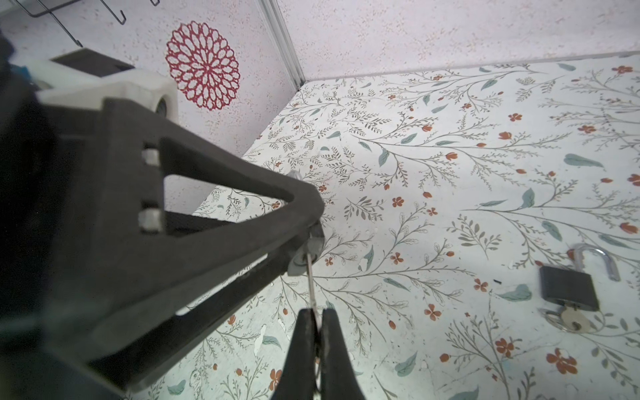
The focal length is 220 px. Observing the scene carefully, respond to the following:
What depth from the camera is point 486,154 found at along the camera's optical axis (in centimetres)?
31.1

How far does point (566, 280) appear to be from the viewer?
7.72 inches

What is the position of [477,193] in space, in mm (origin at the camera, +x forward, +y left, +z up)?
(283, -202, 2)

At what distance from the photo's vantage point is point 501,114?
342 mm

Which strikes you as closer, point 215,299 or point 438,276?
point 215,299

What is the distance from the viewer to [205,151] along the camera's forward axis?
8.1 centimetres

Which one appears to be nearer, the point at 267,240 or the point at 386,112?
the point at 267,240

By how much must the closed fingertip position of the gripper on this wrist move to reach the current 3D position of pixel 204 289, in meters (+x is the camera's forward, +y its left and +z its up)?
(-0.033, 0.030, 0.026)

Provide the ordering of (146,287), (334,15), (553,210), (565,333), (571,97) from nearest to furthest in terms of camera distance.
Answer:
(146,287) → (565,333) → (553,210) → (571,97) → (334,15)

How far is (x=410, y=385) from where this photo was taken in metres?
0.201

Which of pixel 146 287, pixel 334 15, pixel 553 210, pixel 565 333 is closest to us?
pixel 146 287

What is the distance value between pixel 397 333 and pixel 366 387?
54 mm

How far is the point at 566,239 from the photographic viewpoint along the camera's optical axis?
0.223 m

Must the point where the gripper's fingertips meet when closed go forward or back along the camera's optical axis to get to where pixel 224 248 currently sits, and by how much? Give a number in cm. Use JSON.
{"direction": "back", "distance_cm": 3.2}

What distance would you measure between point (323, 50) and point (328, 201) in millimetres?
467

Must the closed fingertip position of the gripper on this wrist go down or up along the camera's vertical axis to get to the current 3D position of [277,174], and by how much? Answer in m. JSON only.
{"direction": "up", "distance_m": 0.059}

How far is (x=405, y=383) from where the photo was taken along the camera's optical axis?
203mm

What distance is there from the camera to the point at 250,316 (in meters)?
0.295

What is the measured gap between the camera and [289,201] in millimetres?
97

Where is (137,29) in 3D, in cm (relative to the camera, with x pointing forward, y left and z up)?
(41.3, 33.2, 28.6)

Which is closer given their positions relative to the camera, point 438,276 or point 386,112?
point 438,276

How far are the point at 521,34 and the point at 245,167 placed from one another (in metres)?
0.570

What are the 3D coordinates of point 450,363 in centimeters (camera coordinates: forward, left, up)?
(20.0, -11.9, -14.1)

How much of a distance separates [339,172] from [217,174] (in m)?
0.320

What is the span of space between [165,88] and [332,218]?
0.846ft

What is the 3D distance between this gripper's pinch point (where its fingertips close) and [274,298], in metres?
0.226

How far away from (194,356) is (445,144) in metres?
0.452
